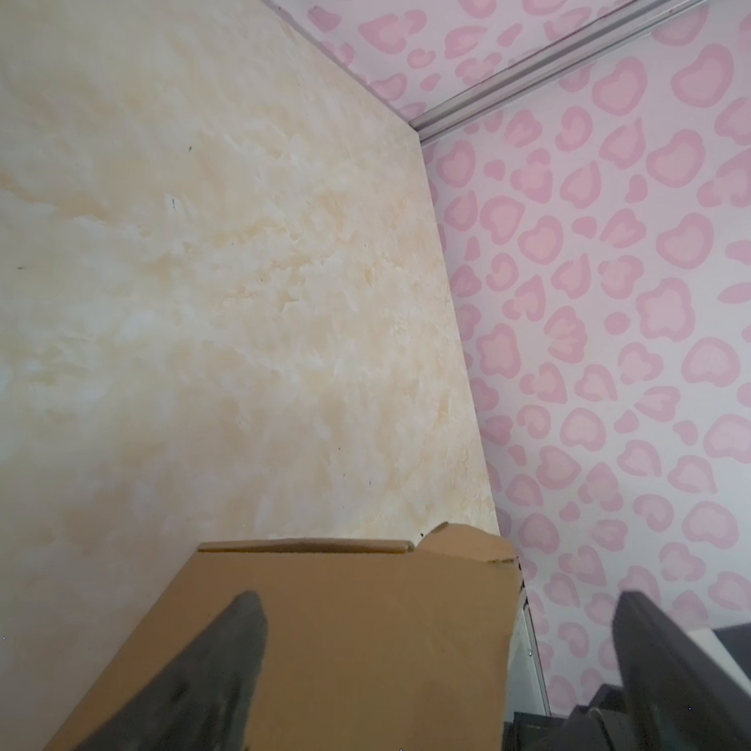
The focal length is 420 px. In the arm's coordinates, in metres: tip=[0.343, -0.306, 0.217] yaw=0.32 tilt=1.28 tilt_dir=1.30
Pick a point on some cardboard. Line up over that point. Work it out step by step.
Cardboard: pixel (385, 666)
Where the gripper would land: (3, 611)
Offset right in the image: about 0.061 m
Offset up in the image: about -0.018 m
Image right, in the arm's axes = (cos(yaw), sin(yaw)) = (cos(0.32), sin(0.32)) = (0.949, 0.315)
Image up, in the arm's axes = (-sin(yaw), cos(yaw)) = (-0.315, 0.949)
Move = offset right * image right + offset up * image up = 0.061 * (0.949, 0.315) + (-0.018) * (-0.315, 0.949) = (0.064, 0.002) m
Target = tip + move = (0.343, -0.306) + (0.064, 0.002) = (0.407, -0.304) m
Distance to move = sqrt(0.064^2 + 0.002^2) = 0.064 m
Lined up before moving (within 0.02 m)? 0.064 >= 0.02, so no
